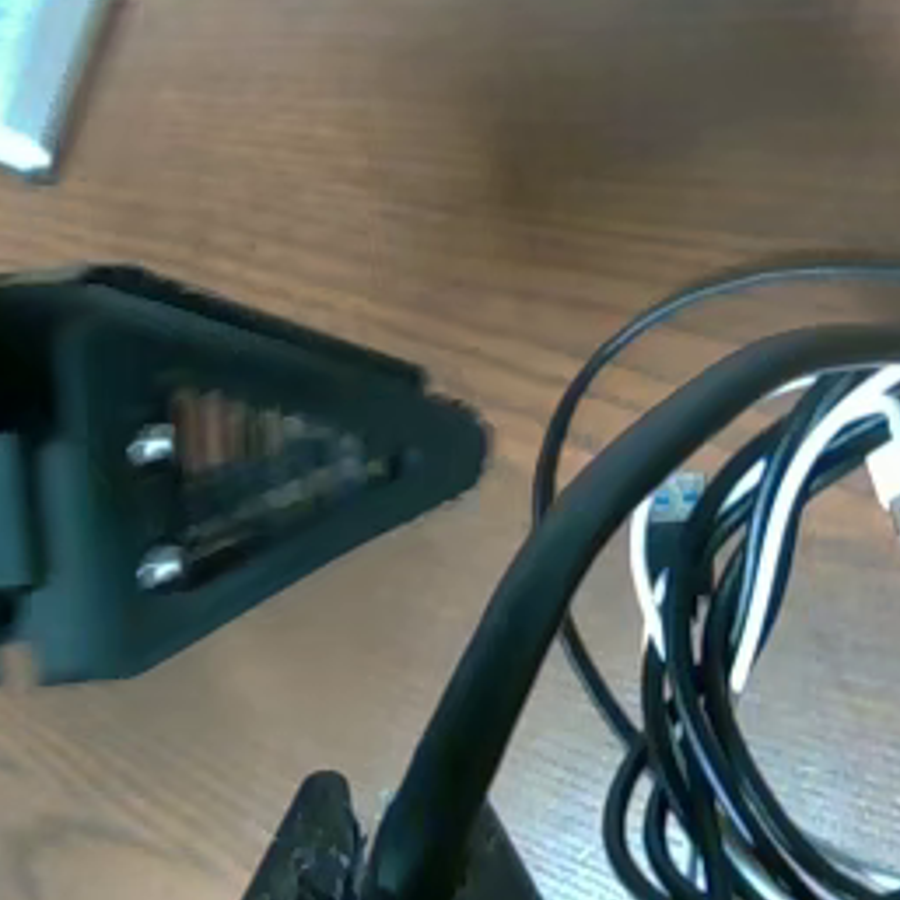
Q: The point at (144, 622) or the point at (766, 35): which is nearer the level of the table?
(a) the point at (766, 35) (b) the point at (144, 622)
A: (a)
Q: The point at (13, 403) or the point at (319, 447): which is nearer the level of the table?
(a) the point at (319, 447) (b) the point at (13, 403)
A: (a)
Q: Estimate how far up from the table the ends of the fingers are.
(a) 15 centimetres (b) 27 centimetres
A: (b)
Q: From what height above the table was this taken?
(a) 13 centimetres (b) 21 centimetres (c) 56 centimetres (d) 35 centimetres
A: (d)
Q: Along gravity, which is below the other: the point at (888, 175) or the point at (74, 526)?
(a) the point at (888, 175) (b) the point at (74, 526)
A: (a)
